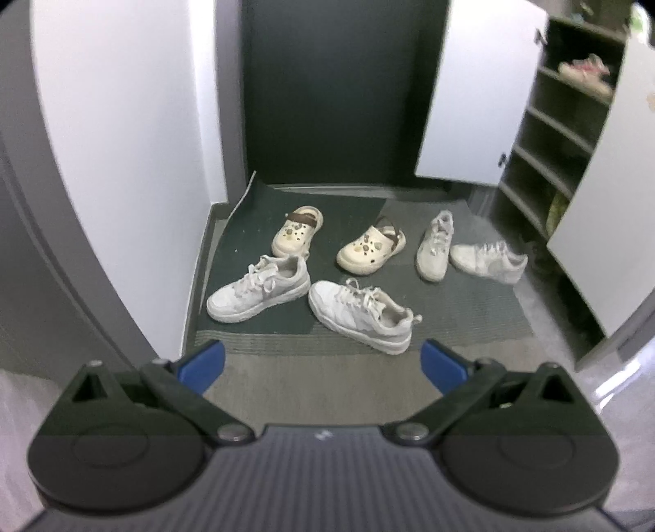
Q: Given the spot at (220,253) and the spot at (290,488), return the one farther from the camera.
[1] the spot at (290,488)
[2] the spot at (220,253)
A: 2
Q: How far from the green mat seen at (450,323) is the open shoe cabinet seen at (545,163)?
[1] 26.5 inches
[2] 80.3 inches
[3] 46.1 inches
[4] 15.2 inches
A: 1
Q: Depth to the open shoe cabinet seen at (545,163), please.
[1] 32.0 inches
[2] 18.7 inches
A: 1
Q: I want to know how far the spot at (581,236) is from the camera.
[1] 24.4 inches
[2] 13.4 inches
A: 1
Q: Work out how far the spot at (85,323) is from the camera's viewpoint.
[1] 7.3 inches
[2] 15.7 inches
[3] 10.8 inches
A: 3
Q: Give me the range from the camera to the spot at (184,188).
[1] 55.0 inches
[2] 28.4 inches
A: 2
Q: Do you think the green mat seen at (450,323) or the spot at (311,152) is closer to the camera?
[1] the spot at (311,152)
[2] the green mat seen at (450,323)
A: 2
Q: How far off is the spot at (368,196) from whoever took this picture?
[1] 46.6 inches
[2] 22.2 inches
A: 1
